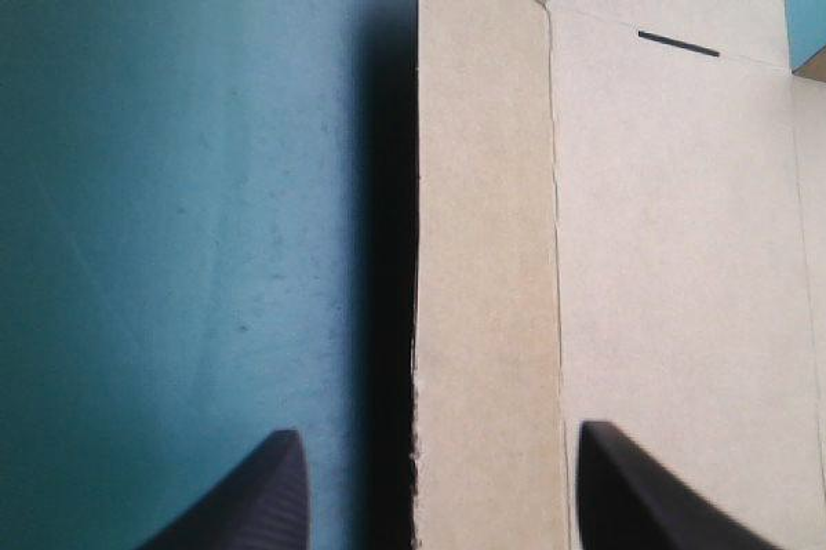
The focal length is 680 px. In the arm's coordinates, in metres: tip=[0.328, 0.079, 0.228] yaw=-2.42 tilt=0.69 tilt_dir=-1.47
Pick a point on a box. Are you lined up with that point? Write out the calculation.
Box: pixel (661, 275)
Spot straight below the gripper: (262, 452)
Error right in the picture ≈ 0.205 m
Error up in the picture ≈ 0.083 m
Picture right, in the arm's axes = (cos(yaw), sin(yaw)) = (cos(-2.42), sin(-2.42)) = (-0.751, -0.661)
Picture up, in the arm's axes = (-sin(yaw), cos(yaw)) = (0.661, -0.751)
Move = error right × picture right + error up × picture up = 0.205 × (-0.751, -0.661) + 0.083 × (0.661, -0.751) = (-0.099, -0.198) m
Target = tip + move = (0.328, 0.079) + (-0.099, -0.198) = (0.229, -0.119) m
Length of the move = √((-0.099)² + (-0.198)²) = 0.221 m
Lined up (within 0.02 m)? 0.221 ≥ 0.02, so no
